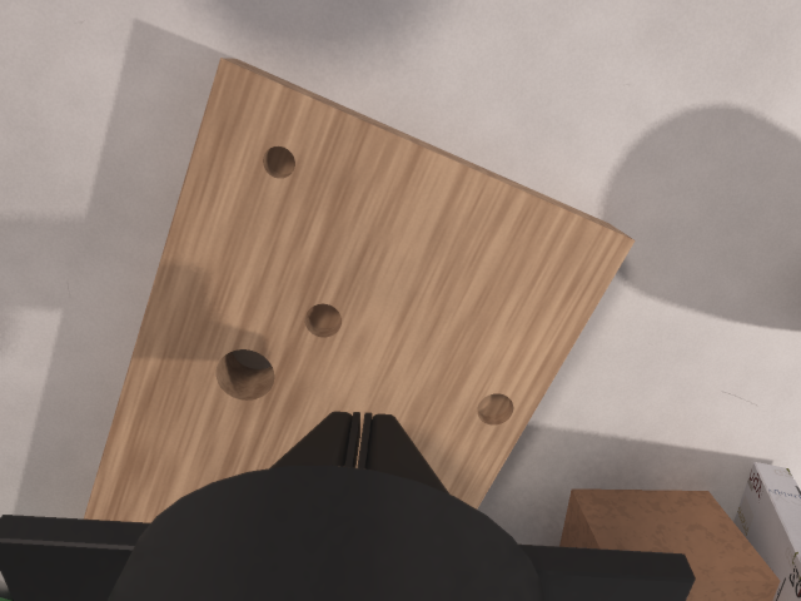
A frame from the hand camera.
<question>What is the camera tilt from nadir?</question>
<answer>22°</answer>
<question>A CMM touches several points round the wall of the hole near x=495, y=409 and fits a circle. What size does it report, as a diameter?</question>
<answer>0.012 m</answer>
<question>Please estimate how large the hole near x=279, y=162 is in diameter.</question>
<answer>0.008 m</answer>
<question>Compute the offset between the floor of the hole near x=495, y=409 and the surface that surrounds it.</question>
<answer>0.005 m</answer>
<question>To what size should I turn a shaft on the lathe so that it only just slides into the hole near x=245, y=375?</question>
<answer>0.017 m</answer>
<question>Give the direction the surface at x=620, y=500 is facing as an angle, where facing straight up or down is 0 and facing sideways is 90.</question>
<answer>90°</answer>
